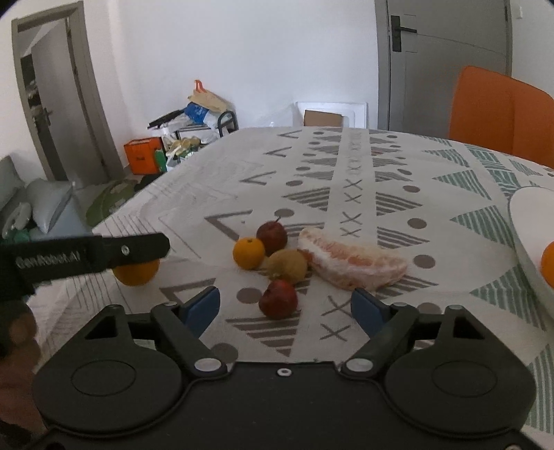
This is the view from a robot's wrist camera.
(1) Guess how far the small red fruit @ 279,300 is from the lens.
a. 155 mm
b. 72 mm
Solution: a
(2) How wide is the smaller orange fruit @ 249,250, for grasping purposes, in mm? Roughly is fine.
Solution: 25 mm
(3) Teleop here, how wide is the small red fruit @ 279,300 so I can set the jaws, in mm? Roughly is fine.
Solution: 23 mm
